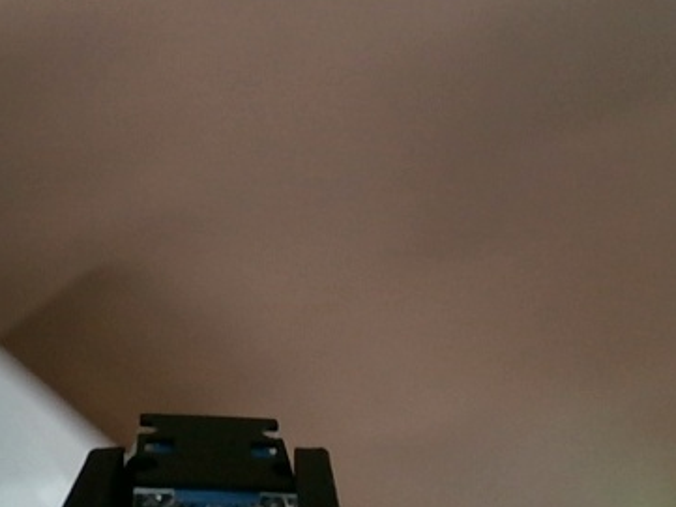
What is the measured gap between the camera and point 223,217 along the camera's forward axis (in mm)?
379

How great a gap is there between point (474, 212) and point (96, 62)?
0.712 ft

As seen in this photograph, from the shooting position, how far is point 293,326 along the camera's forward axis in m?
0.419

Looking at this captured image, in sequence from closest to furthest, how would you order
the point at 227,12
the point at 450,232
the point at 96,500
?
the point at 96,500
the point at 227,12
the point at 450,232

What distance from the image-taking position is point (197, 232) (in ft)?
1.246

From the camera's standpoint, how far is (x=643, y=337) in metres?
0.480

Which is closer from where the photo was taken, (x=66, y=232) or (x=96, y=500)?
(x=96, y=500)

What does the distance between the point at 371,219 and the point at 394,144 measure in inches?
1.71

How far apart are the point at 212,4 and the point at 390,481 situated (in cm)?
32.2

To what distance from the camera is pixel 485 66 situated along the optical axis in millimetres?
376

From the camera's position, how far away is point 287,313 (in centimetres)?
41.4

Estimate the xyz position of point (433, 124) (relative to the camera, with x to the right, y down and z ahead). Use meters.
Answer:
(0.049, -0.068, 0.383)

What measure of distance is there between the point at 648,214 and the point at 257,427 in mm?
340

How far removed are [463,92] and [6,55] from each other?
22.6 cm

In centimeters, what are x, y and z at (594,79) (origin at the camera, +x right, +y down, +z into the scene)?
(13.4, -9.2, 39.3)

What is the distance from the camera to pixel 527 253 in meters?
0.432

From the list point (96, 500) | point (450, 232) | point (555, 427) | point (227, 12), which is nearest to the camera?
point (96, 500)

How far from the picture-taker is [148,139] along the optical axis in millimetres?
352

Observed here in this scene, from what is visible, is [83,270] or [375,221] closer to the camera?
[83,270]

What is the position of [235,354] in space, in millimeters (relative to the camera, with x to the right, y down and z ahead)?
(-60, 58, 417)

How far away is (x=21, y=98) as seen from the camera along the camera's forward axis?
12.92 inches

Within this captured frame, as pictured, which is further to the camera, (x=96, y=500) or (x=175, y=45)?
(x=175, y=45)

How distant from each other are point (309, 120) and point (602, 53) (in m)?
0.156
